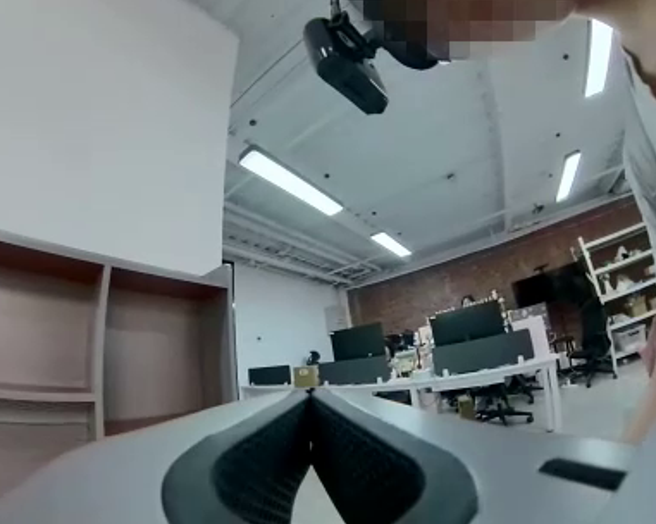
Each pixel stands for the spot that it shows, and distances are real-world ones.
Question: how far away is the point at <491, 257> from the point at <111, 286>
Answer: 4.96 m

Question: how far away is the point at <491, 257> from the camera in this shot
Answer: 4.15 m

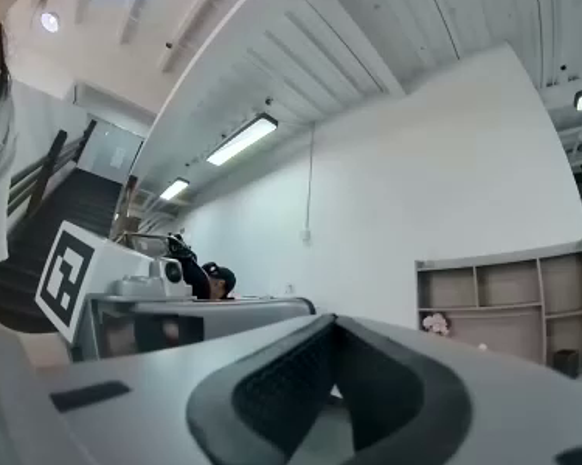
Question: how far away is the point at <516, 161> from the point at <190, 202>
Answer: 5.25 m

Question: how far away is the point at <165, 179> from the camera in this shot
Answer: 4.08 m

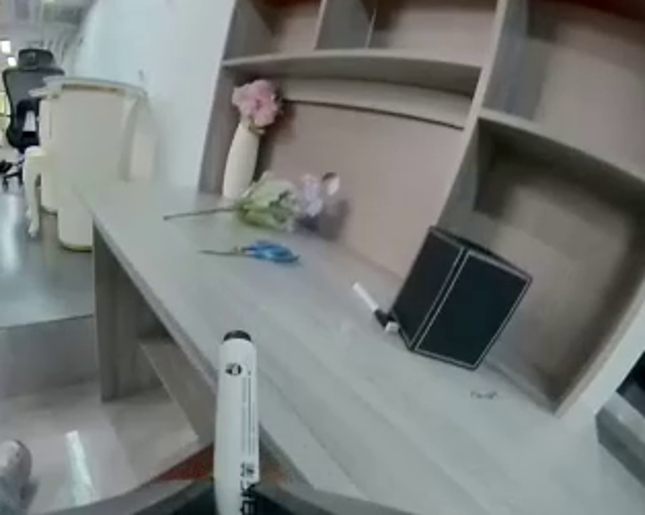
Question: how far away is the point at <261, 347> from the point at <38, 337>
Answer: 0.92 m

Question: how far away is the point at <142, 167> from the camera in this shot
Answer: 1.46 m

